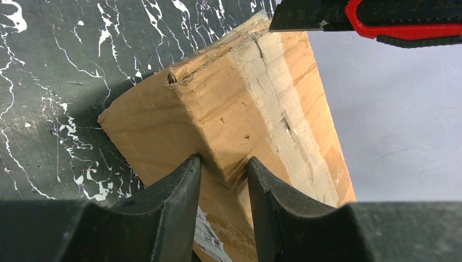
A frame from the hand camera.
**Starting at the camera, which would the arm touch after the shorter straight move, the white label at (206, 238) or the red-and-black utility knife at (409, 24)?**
the red-and-black utility knife

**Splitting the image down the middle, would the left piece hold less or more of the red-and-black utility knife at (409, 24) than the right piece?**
less

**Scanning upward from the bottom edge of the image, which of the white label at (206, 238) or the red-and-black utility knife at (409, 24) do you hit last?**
the red-and-black utility knife

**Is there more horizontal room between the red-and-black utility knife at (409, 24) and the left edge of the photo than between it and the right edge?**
yes

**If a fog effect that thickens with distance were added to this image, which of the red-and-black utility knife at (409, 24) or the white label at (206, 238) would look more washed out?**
the white label

